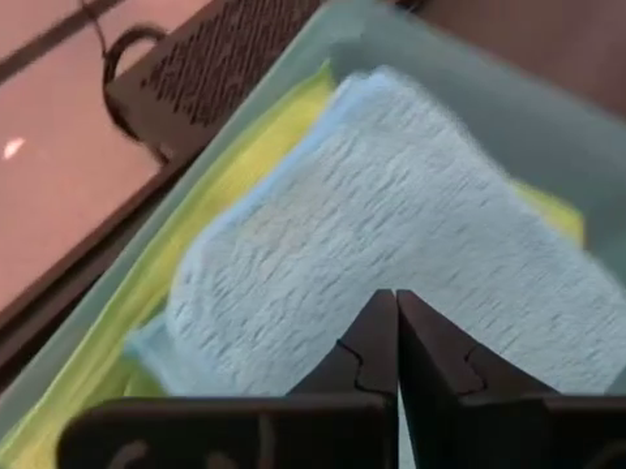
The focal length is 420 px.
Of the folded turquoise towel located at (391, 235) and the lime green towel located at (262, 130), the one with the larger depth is the lime green towel.
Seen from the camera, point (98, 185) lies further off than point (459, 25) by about 34.7 in.
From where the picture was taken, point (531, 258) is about 5.8 in away.
